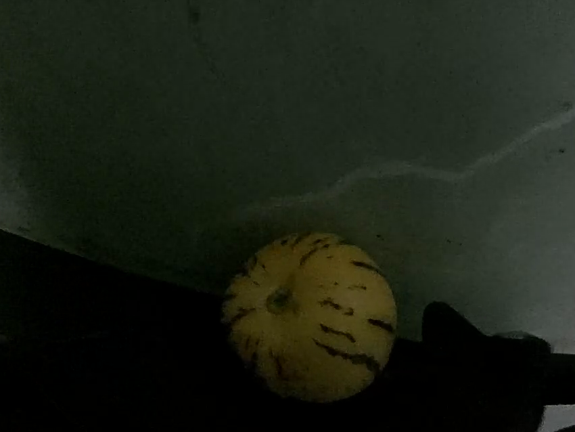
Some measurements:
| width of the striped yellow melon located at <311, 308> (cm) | 4.5 |
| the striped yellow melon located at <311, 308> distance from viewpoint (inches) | 5.1 |
